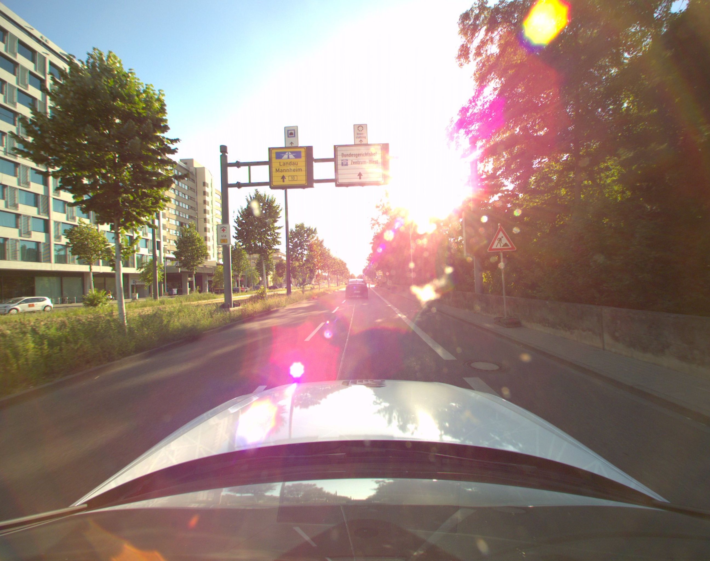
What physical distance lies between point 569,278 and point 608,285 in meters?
0.86

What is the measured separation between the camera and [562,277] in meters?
7.05

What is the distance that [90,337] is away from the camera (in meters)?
5.21

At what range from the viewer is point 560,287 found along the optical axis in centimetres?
698

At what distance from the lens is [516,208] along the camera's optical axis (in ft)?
39.5

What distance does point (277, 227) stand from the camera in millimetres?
16087

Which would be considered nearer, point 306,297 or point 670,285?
point 670,285

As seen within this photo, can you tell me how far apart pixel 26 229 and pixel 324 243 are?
110 ft

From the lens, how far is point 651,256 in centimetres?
530

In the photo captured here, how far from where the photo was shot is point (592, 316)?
5.18 metres

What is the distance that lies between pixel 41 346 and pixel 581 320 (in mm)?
9844

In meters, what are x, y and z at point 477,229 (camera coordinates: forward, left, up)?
(11.29, -5.01, 2.08)

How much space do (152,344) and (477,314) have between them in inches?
402

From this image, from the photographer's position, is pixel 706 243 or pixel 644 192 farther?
pixel 644 192

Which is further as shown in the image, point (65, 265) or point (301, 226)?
point (65, 265)

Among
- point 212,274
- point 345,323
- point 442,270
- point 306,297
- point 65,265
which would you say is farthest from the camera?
point 212,274

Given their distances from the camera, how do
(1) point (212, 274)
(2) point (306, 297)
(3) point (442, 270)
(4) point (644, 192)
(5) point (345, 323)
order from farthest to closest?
(1) point (212, 274) > (2) point (306, 297) > (3) point (442, 270) > (5) point (345, 323) > (4) point (644, 192)

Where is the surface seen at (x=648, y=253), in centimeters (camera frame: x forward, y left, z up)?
(530, -576, 50)

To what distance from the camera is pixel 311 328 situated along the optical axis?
28.8 ft

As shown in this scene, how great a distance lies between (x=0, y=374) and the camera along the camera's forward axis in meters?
3.86

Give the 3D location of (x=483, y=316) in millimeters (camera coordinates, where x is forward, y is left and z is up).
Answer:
(9766, -4528, -1350)

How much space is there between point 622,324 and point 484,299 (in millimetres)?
5239

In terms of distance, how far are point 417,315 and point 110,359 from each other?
939 centimetres
